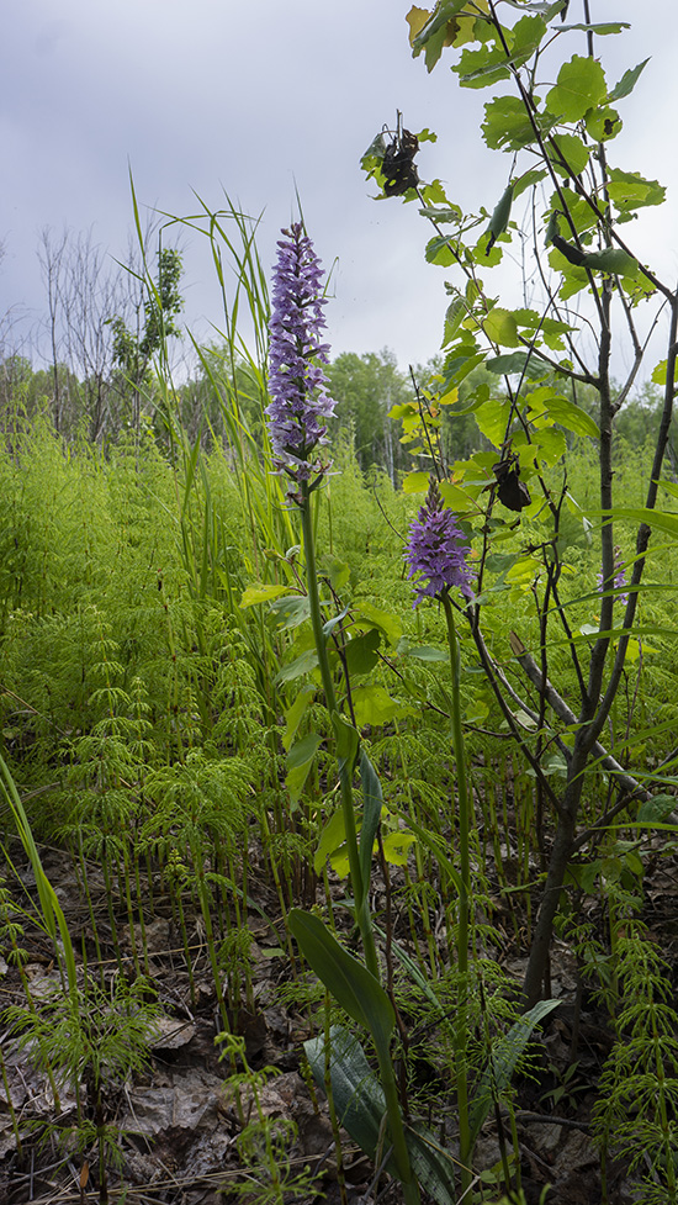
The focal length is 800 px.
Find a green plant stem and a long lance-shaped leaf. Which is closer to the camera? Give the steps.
Green plant stem: at (354, 862), depth ≈ 37.5 cm
Long lance-shaped leaf: at (504, 1063), depth ≈ 44.5 cm
Depths: 37.5 < 44.5
Closer to the camera: green plant stem
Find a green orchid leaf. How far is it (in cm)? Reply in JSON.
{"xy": [344, 977], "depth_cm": 36.6}
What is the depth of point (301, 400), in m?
0.403
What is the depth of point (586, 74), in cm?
40.1
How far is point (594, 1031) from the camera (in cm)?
57.5
